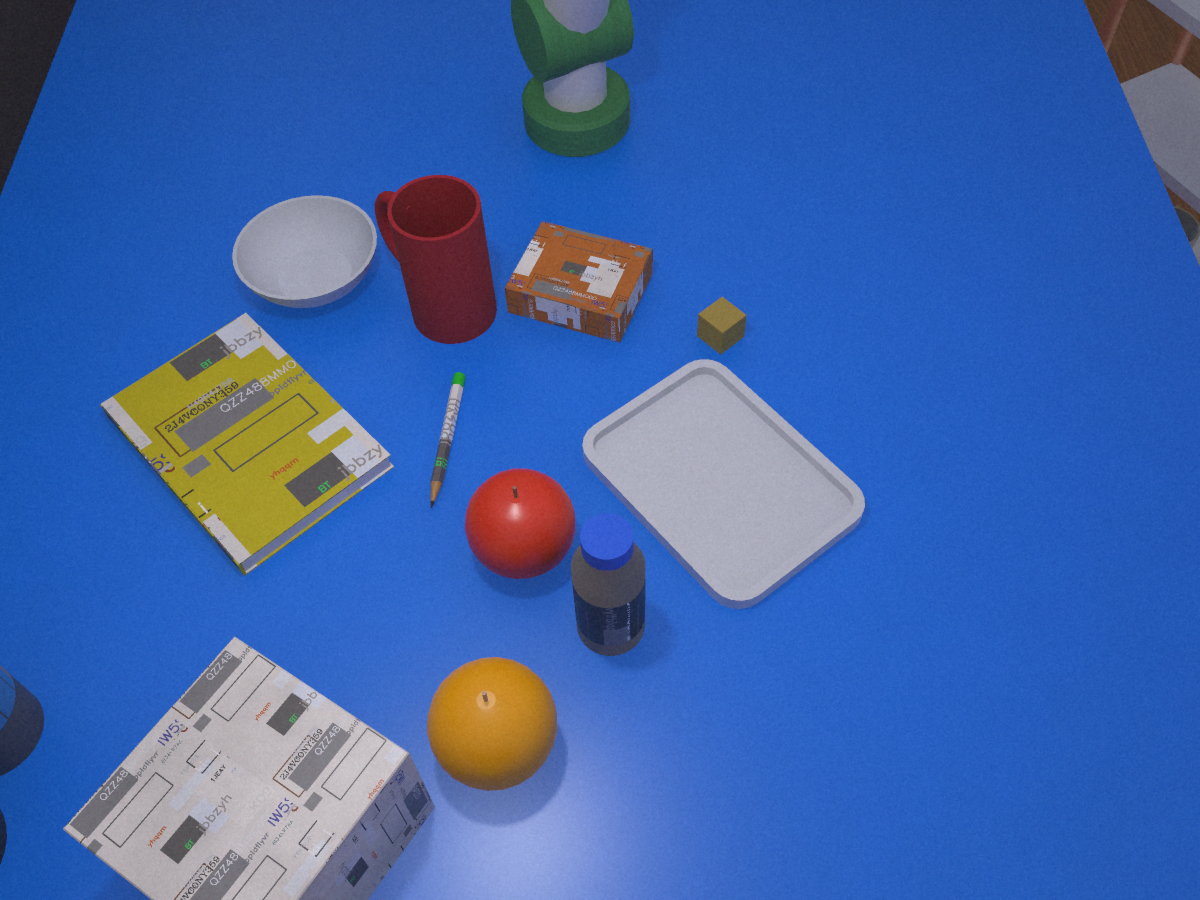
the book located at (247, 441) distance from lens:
80.7 cm
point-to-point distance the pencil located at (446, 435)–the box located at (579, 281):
15.8 cm
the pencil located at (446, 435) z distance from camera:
81.3 cm
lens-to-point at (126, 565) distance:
77.0 cm
